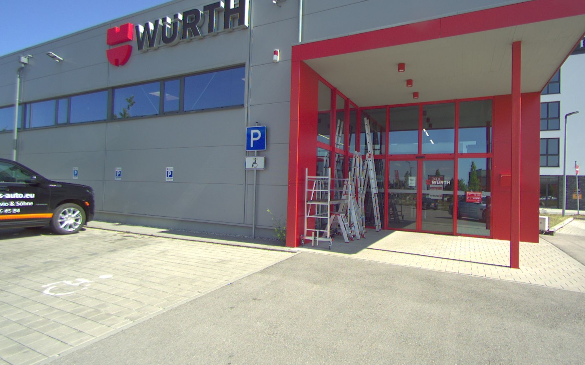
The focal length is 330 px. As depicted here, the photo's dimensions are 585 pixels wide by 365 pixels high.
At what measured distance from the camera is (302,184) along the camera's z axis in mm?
7526

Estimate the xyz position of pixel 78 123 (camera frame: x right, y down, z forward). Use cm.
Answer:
(-780, -208, 1201)

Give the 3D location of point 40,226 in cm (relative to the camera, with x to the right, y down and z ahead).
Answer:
(-727, 123, 952)

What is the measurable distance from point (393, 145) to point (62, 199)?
10038 millimetres

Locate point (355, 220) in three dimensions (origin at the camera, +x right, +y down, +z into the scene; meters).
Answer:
(1.72, 0.99, 8.98)

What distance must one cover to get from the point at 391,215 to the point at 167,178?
23.6 feet

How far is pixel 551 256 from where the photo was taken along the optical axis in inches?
267

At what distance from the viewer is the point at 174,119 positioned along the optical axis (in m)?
9.78

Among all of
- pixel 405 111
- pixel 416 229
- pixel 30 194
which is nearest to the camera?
pixel 30 194

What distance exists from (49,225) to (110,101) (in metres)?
4.80

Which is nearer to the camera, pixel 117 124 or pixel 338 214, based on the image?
pixel 338 214

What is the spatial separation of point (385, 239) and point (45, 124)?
532 inches

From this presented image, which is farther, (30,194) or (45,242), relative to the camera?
(30,194)

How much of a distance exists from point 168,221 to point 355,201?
18.9ft

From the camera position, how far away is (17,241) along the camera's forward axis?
7264 millimetres

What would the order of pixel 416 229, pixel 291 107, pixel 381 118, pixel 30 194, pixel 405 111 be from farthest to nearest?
pixel 381 118
pixel 405 111
pixel 416 229
pixel 30 194
pixel 291 107

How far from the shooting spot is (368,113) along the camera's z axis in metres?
12.6

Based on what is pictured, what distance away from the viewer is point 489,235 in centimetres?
943

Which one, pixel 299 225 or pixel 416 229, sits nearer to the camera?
pixel 299 225

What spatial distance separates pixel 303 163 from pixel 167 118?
15.9ft

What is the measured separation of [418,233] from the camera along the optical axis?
962 cm

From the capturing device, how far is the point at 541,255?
690cm

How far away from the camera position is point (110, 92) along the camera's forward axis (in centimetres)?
1145
